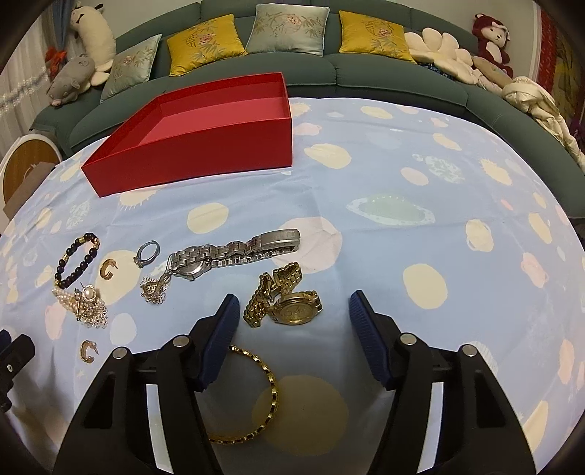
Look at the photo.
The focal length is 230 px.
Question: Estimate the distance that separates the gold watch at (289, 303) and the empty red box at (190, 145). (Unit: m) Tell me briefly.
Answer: That's roughly 0.156 m.

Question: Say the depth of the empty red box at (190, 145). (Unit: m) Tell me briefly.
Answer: I'd say 0.172 m.

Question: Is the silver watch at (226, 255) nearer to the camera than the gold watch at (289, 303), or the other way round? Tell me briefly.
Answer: The gold watch, it seems.

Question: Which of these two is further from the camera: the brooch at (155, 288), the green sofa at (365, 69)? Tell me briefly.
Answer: The green sofa is the farther one.

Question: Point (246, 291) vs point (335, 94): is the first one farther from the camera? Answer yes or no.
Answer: no

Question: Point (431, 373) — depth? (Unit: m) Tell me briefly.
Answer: Close to 0.052 m.

